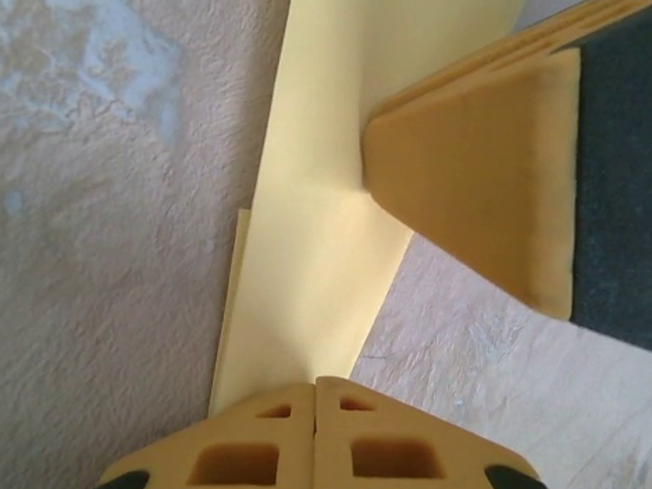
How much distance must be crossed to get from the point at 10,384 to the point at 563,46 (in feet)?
0.26

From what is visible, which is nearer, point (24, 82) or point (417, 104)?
point (24, 82)

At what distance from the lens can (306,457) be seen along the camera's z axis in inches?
2.69

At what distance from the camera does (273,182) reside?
84 mm

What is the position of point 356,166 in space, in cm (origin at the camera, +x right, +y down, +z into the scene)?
(0.5, -1.4, 9.5)

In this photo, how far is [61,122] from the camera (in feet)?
0.20

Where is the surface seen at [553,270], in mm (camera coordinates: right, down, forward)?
(29, 3, 71)

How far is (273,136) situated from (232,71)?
0.038 ft

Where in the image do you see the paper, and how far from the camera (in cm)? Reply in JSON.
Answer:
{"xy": [349, 113], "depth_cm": 9.2}

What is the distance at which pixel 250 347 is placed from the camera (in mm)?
86

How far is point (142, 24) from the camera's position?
0.07 m

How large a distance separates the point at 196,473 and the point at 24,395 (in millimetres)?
23

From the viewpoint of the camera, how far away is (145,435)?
7.7cm

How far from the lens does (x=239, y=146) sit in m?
0.08

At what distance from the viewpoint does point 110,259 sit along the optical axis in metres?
0.07

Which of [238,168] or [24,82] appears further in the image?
[238,168]

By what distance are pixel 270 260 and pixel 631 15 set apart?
58 millimetres
